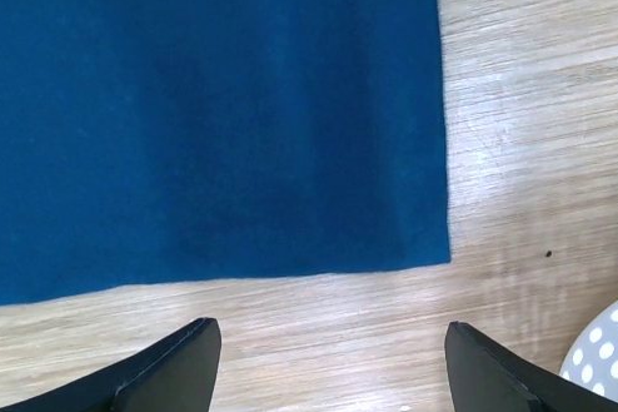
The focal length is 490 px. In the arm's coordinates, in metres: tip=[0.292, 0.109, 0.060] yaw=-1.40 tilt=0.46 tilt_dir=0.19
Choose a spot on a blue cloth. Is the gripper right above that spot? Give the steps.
Blue cloth: pixel (143, 128)
Where the gripper would land: (332, 270)
Gap right in the picture ≈ -0.066 m
Gap up in the picture ≈ 0.055 m
Picture right, in the arm's axes = (cos(yaw), sin(yaw)) = (cos(-1.40), sin(-1.40)) = (0.170, -0.985)
Picture up, in the arm's axes = (-sin(yaw), cos(yaw)) = (0.985, 0.170)
Move = gap right × picture right + gap up × picture up = -0.066 × (0.170, -0.985) + 0.055 × (0.985, 0.170) = (0.043, 0.074) m
Target = tip + move = (0.292, 0.109) + (0.043, 0.074) = (0.335, 0.183) m
Length of the move = √(0.043² + 0.074²) = 0.086 m
Lined up (within 0.02 m)? 0.086 ≥ 0.02, so no
